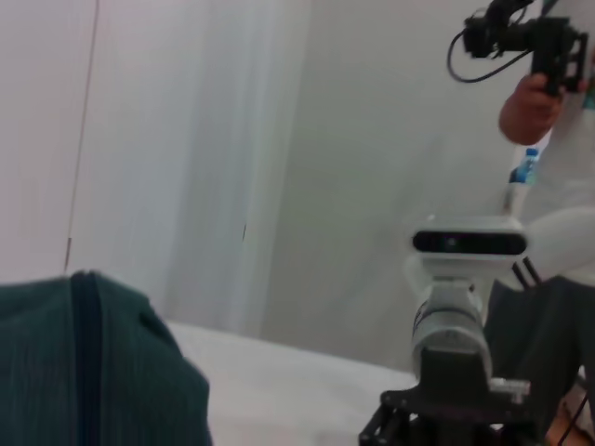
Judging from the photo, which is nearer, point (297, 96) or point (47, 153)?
point (47, 153)

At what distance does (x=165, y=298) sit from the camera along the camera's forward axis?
1033 mm

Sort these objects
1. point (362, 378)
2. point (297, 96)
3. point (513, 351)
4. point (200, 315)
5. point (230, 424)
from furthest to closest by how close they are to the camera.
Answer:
point (297, 96)
point (200, 315)
point (513, 351)
point (362, 378)
point (230, 424)

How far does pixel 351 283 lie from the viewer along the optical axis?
179.3 cm

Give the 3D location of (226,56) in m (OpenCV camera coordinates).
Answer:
(-0.128, -0.333, 1.114)

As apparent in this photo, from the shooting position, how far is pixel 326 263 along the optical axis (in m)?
1.789

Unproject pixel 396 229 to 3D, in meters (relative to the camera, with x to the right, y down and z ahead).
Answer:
(0.331, 0.014, 1.792)

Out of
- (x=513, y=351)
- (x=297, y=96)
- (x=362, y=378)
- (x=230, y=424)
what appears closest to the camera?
(x=230, y=424)

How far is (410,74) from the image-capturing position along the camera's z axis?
1.775 metres

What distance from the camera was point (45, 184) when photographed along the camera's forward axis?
647 millimetres

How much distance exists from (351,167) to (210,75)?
2.657ft

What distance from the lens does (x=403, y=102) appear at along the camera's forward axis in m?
1.780

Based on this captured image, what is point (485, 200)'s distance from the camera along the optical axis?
1.795m

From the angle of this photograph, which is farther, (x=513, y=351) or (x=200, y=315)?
(x=200, y=315)

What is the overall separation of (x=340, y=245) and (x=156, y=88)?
1030mm

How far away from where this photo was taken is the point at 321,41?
1753 mm

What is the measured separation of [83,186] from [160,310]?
14.37 inches

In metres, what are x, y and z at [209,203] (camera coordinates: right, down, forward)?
(-0.170, -0.047, 1.168)

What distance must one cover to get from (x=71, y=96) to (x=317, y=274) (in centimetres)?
121.6

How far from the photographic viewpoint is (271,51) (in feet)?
4.549

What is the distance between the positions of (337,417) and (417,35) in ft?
4.607

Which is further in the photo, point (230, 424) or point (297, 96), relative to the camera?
point (297, 96)

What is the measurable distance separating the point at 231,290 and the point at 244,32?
61.8cm
